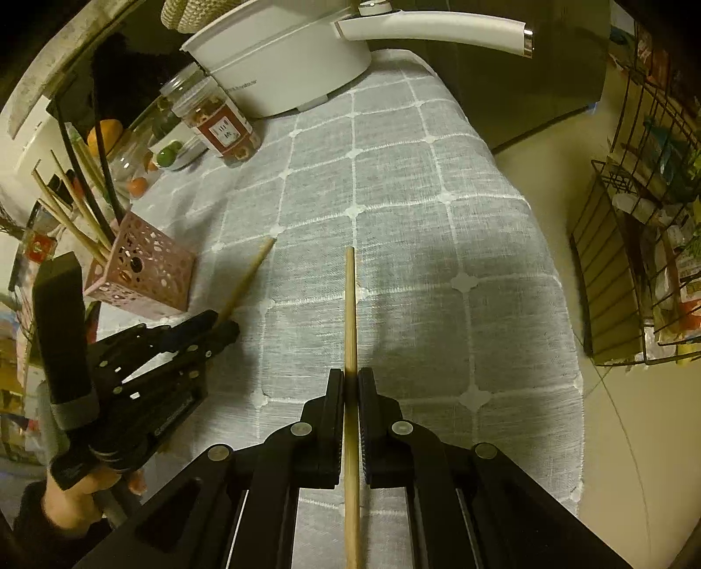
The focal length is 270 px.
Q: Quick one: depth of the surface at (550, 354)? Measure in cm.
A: 12.4 cm
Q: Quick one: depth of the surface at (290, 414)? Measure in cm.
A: 16.5 cm
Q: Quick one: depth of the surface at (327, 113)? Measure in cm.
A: 25.4 cm
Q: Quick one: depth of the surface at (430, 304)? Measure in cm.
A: 15.9 cm
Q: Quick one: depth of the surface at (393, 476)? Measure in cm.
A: 6.4 cm
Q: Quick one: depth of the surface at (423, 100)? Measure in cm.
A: 21.6 cm
